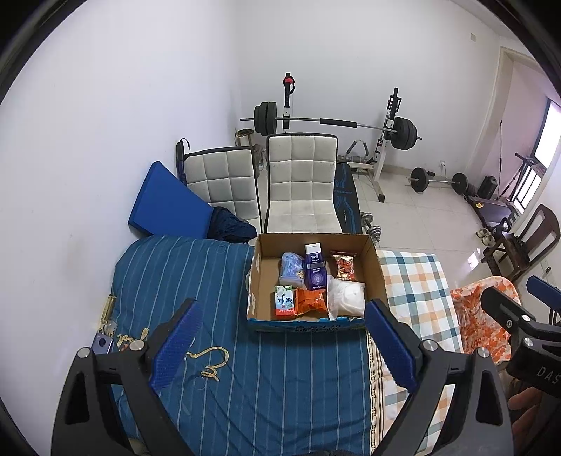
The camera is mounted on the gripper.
Query: With x growing to the right, is centre_x minus the blue striped cover at pixel [182, 280]'s x less than zero?
A. yes
B. no
Result: B.
Query: Would the NumPy slice img[:, :img.shape[1] // 2] include the part of the cardboard box at pixel [379, 276]?
A. no
B. yes
Result: A.
